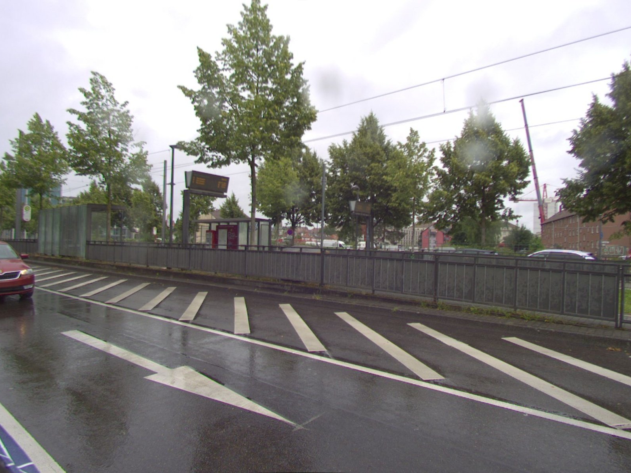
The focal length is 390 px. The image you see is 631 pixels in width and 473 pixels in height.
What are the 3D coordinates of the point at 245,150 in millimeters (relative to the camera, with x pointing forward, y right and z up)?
(10794, -1939, 2297)

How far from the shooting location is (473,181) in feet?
96.2

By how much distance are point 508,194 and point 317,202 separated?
17.9 metres

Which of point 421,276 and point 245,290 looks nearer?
point 421,276

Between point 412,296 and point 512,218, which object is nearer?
point 412,296

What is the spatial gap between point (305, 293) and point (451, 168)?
949 inches

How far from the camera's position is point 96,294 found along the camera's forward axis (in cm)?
1074

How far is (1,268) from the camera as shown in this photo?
935 centimetres

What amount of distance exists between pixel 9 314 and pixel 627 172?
30.3m

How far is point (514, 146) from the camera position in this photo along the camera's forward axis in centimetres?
2866

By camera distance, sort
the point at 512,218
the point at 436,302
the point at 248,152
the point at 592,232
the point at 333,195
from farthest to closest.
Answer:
the point at 592,232 → the point at 333,195 → the point at 512,218 → the point at 248,152 → the point at 436,302

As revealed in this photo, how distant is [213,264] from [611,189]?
2439cm

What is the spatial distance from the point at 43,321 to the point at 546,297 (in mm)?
8942

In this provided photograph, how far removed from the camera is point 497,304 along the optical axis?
23.4 ft

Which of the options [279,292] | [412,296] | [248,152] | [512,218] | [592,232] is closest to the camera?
[412,296]

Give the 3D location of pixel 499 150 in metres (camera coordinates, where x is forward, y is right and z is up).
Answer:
(28.16, 12.95, 5.92)

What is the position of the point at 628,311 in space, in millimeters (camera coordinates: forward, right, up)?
(5920, 4599, -1066)

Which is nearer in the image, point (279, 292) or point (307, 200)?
point (279, 292)

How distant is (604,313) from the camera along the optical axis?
6122mm

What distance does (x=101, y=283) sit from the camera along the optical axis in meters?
12.9

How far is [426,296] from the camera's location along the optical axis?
7877mm

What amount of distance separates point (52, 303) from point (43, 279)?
21.8 feet

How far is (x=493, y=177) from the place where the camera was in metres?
29.2
